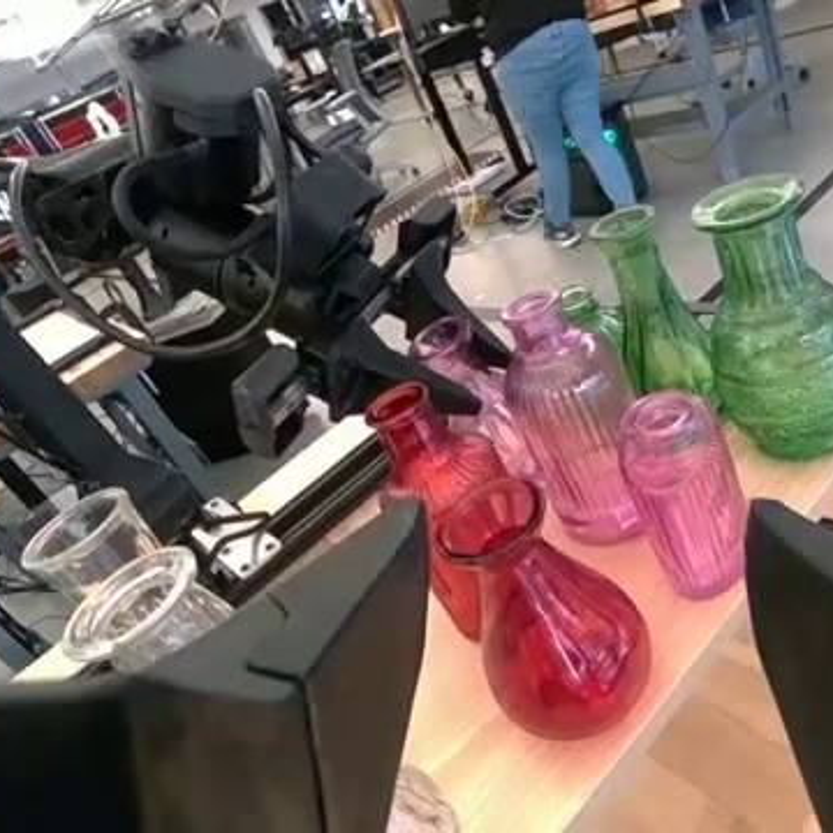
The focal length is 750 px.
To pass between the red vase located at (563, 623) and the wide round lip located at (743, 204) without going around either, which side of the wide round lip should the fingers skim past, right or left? Left.
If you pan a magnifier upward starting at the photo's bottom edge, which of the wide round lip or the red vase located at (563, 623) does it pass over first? The red vase.
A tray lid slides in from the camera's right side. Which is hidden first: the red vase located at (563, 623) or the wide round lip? The wide round lip.
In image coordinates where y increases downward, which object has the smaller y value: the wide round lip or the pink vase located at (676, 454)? The wide round lip.
